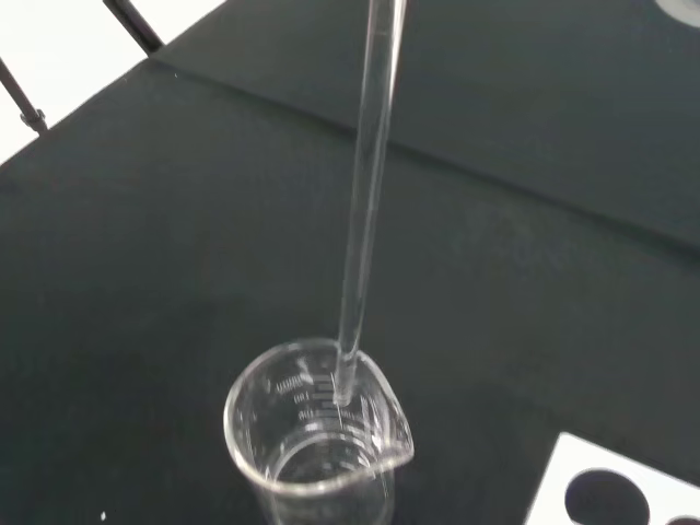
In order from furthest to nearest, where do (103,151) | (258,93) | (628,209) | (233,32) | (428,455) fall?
(233,32), (258,93), (103,151), (628,209), (428,455)

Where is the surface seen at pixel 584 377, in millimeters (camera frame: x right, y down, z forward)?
(129, 64, 376)

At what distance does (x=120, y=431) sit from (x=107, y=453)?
0.043ft

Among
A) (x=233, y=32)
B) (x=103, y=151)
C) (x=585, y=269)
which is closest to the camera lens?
(x=585, y=269)

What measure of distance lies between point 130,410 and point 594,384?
0.260 m

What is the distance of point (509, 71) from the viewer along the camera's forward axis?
22.21 inches

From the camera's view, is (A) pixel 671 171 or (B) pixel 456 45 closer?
(A) pixel 671 171

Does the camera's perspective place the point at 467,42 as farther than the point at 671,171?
Yes

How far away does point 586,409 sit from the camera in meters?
0.364

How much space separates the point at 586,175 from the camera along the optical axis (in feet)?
1.571

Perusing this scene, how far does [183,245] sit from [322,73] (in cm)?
21.3

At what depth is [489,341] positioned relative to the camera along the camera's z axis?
394 mm

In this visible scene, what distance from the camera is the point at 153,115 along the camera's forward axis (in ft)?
1.824

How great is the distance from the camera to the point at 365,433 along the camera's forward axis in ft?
1.086

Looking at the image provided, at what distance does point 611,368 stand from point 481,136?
0.212 metres

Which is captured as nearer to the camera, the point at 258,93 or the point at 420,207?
the point at 420,207

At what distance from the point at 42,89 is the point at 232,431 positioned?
101.9cm

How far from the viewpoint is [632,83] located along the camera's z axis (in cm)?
54.3

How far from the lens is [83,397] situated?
1.272 feet

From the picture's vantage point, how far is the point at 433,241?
0.448 metres

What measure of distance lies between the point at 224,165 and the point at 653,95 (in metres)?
0.340

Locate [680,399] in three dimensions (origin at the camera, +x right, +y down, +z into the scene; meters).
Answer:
(0.177, 0.074, 0.364)

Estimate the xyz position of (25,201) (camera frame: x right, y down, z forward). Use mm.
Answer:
(-242, -46, 498)
